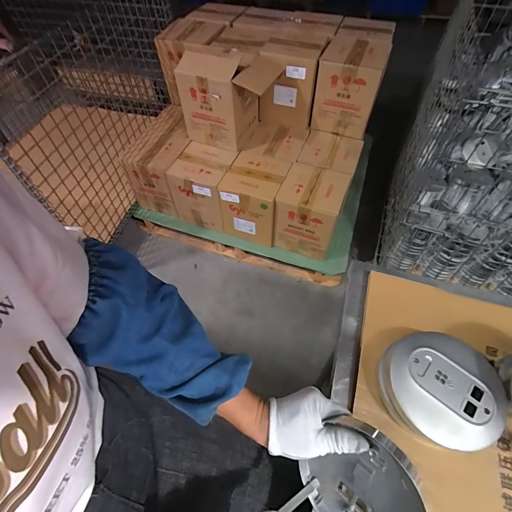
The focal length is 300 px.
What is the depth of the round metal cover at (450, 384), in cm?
38.5
